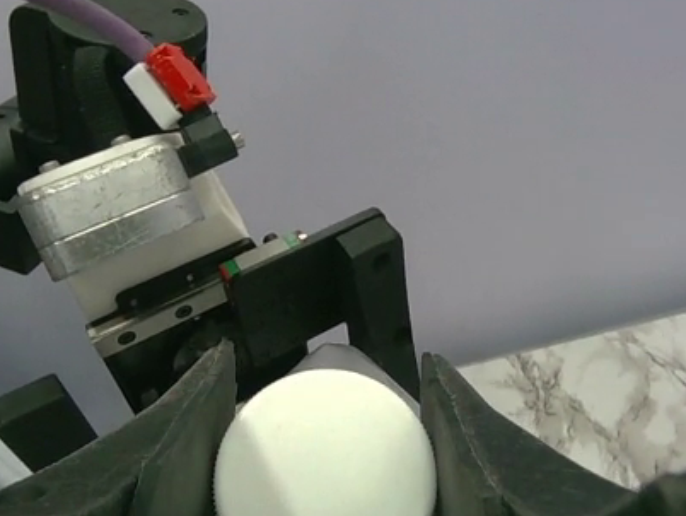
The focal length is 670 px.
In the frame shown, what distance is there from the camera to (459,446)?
0.094m

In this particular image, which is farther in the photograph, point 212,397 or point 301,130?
point 301,130

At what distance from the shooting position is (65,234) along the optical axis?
179 millimetres

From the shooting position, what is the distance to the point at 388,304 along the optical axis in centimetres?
24.1

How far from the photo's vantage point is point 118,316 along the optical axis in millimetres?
232

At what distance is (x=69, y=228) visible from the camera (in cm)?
17.9

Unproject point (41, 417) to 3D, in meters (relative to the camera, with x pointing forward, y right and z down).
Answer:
(0.207, -0.093, 0.049)

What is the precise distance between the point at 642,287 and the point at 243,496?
0.848m

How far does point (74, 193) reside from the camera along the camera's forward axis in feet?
0.582

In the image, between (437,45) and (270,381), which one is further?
(437,45)

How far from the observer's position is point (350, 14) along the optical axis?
0.628 meters

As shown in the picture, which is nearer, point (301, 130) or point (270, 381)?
point (270, 381)

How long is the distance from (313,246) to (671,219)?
0.712 m

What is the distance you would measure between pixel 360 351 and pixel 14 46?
170mm

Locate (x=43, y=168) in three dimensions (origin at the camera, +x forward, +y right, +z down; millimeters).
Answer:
(254, -112, -33)

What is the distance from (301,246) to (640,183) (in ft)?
2.166

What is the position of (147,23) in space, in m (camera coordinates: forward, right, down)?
(0.249, -0.071, -0.086)

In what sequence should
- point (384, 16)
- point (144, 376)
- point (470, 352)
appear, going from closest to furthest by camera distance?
1. point (144, 376)
2. point (384, 16)
3. point (470, 352)

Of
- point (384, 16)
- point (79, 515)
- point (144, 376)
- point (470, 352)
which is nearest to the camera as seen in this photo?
point (79, 515)

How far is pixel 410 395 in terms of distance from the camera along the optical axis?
258mm

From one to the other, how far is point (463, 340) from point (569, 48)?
1.204 feet

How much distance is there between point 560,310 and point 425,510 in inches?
31.06

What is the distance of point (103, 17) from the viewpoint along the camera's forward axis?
0.219 metres
